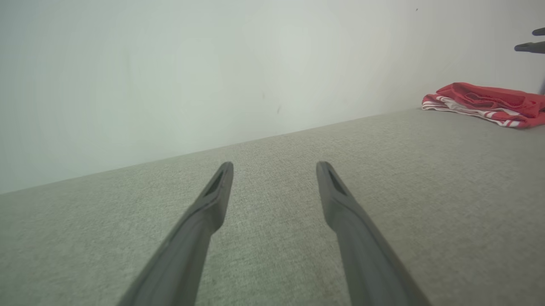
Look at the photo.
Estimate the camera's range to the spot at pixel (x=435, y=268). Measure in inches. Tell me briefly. From the lens, the spot at pixel (x=435, y=268) is about 4.2 inches away.
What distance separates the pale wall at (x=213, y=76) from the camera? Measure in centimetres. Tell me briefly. From the lens, the pale wall at (x=213, y=76) is about 40.3 centimetres away.
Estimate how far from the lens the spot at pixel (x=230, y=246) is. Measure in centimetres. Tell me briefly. The depth of the spot at pixel (x=230, y=246) is 12.7 centimetres.
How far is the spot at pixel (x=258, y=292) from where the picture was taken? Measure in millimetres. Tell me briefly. Seen from the camera, the spot at pixel (x=258, y=292) lies at a depth of 103 millimetres.
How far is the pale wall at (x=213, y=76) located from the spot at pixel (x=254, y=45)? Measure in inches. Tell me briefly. distance from the pale wall at (x=213, y=76) to the spot at pixel (x=254, y=45) is roughly 4.1 inches
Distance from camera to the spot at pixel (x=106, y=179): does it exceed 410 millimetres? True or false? false
